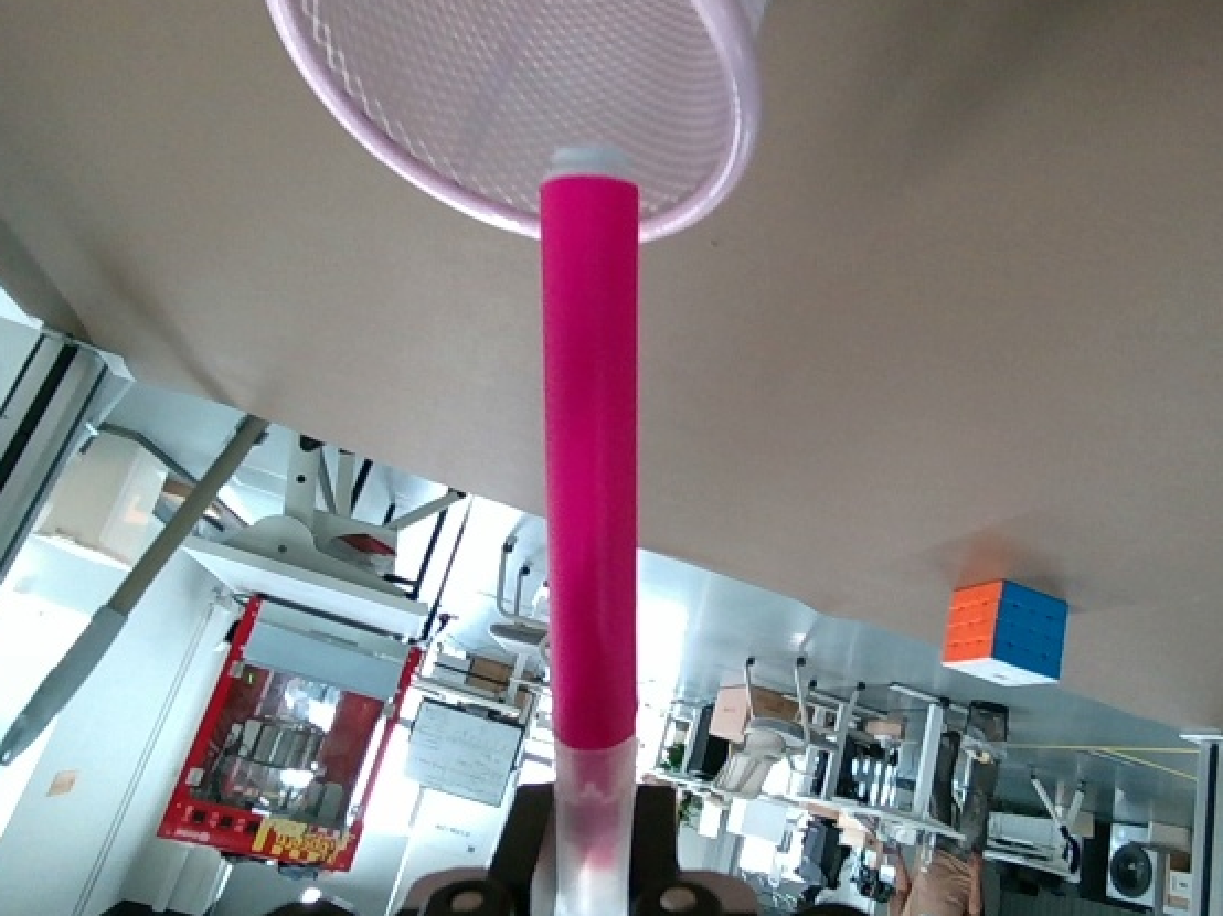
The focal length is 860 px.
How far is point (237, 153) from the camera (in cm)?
34.9
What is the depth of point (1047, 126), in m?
0.240
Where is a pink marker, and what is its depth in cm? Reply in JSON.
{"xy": [588, 201], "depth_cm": 12.6}
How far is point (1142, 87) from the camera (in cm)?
22.2
